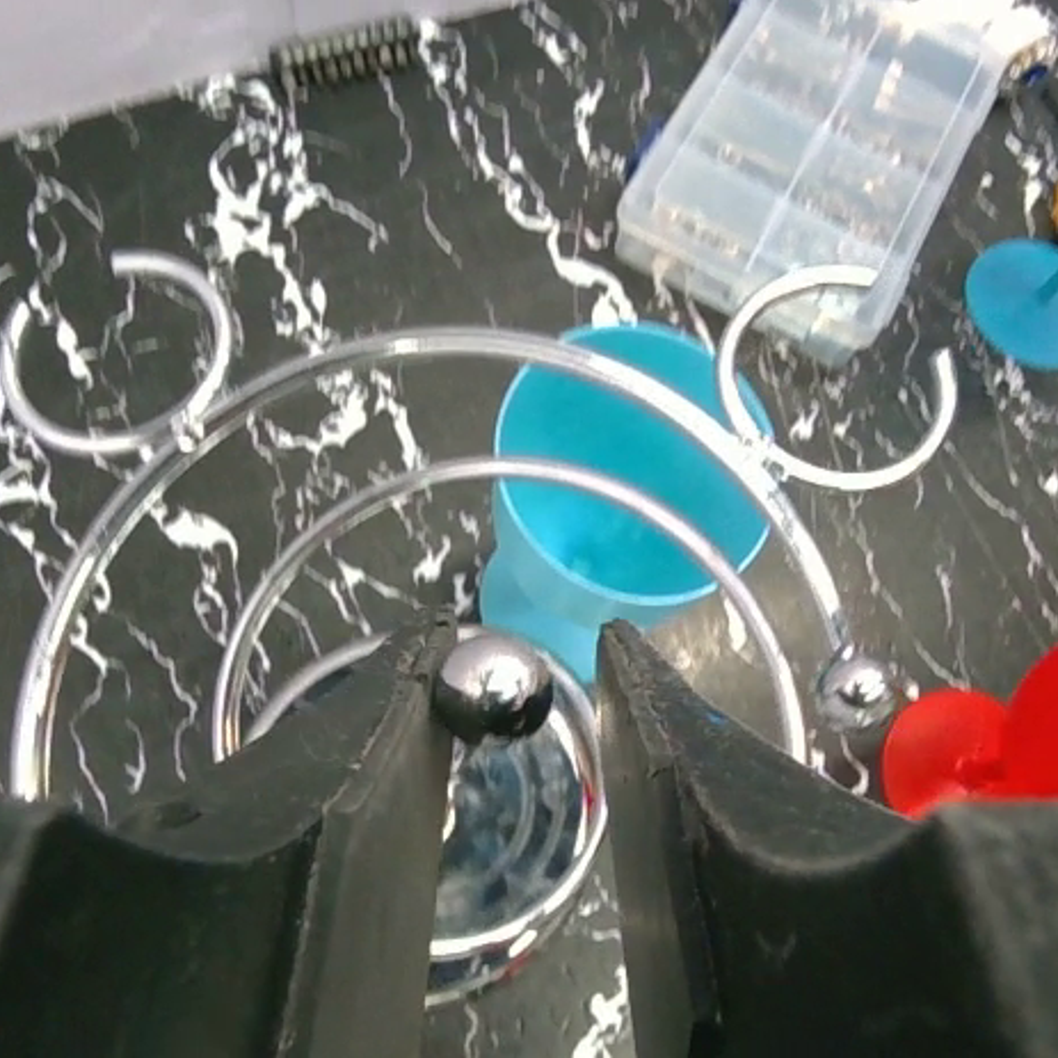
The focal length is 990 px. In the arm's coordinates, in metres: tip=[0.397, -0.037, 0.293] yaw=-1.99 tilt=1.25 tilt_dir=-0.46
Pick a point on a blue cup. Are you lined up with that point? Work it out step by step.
Blue cup: pixel (586, 590)
Going straight down, the gripper lands at: (461, 804)
Gap right in the picture ≈ 0.026 m
Gap up in the picture ≈ 0.040 m
Picture right, in the arm's axes = (cos(yaw), sin(yaw)) = (cos(-1.99), sin(-1.99)) = (-0.407, -0.913)
Picture up, in the arm's axes = (-sin(yaw), cos(yaw)) = (0.913, -0.407)
Move = gap right × picture right + gap up × picture up = 0.026 × (-0.407, -0.913) + 0.040 × (0.913, -0.407) = (0.026, -0.040) m
New position = tip + move = (0.397, -0.037) + (0.026, -0.040) = (0.423, -0.077) m
Distance to move = √(0.026² + (-0.040)²) = 0.048 m
Lined up (within 0.02 m)? 0.048 ≥ 0.02, so no
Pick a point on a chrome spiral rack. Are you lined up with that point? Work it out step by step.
Chrome spiral rack: pixel (524, 805)
Going straight down, the gripper lands at: (461, 804)
Gap right in the picture ≈ 0.025 m
Gap up in the picture ≈ -0.001 m
Picture right, in the arm's axes = (cos(yaw), sin(yaw)) = (cos(-1.99), sin(-1.99)) = (-0.407, -0.913)
Picture up, in the arm's axes = (-sin(yaw), cos(yaw)) = (0.913, -0.407)
Move = gap right × picture right + gap up × picture up = 0.025 × (-0.407, -0.913) + (-0.001) × (0.913, -0.407) = (-0.011, -0.022) m
New position = tip + move = (0.397, -0.037) + (-0.011, -0.022) = (0.386, -0.059) m
Distance to move = √((-0.011)² + (-0.022)²) = 0.025 m
Lined up (within 0.02 m)? 0.025 ≥ 0.02, so no
